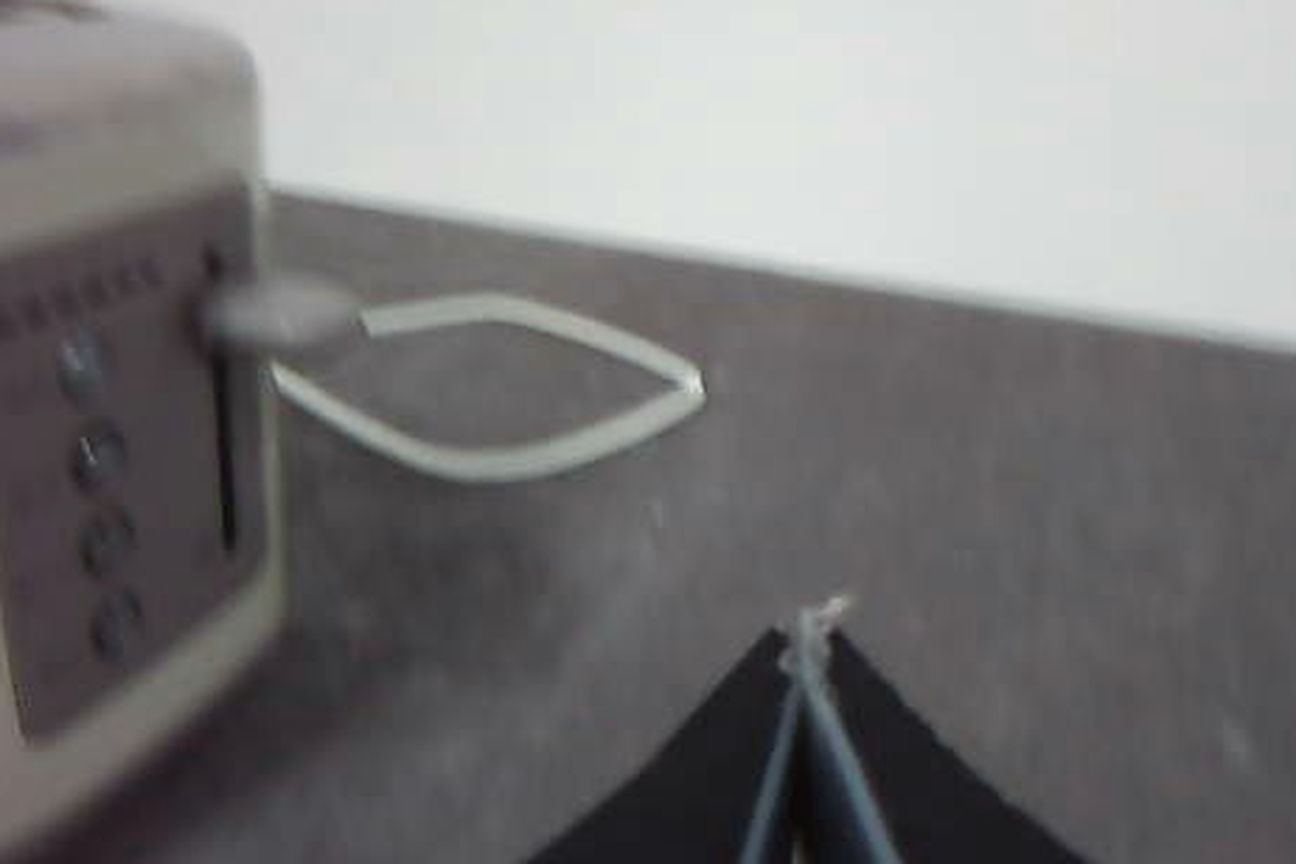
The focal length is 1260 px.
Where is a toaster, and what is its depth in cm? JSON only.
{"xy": [88, 528], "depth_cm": 26.3}
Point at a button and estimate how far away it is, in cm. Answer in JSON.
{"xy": [102, 455], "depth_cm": 26.3}
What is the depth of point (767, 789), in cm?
9.6
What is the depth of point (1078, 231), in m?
0.73
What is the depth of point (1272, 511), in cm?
54.3
